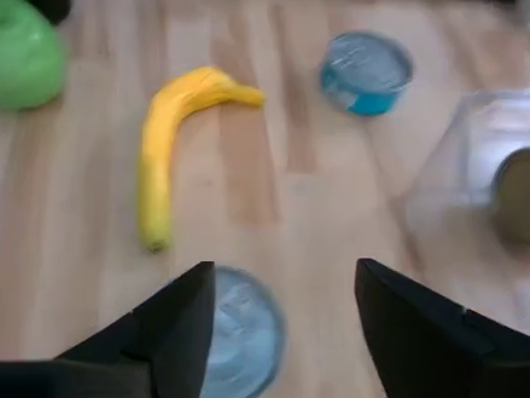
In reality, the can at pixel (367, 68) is 79 mm wide.
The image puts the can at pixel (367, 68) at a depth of 373 mm.
